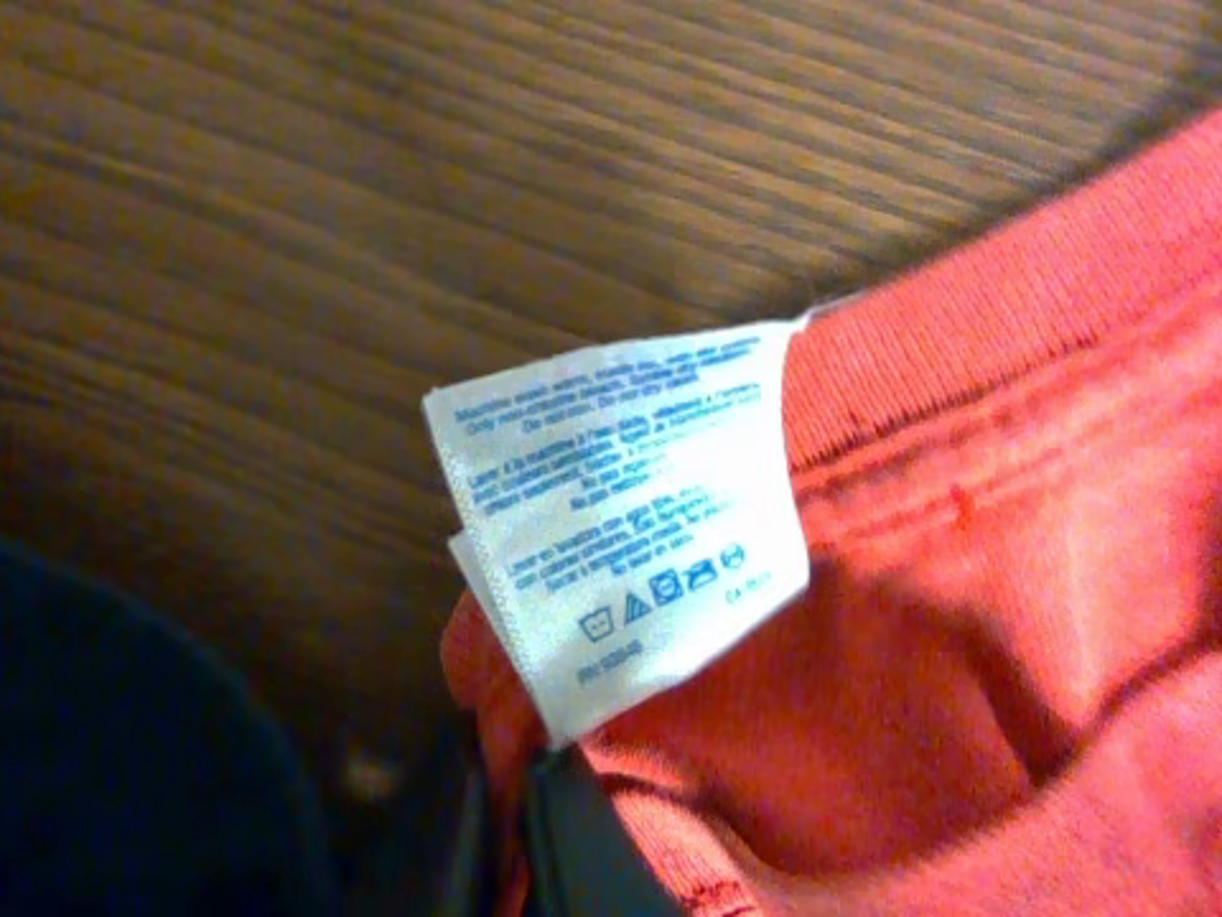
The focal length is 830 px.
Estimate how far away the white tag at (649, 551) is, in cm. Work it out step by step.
True span ≈ 3.8 cm
Endpoints: (609, 346), (676, 683)
Span in the image = sqrt((676 - 609)^2 + (683 - 346)^2) = 344 px
Distance from the camera = focal length * true span / span in the image = 830 * 3.8 / 344 = 9.2 cm
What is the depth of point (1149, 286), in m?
0.089
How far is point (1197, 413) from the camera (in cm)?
9.1
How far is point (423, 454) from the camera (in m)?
0.099
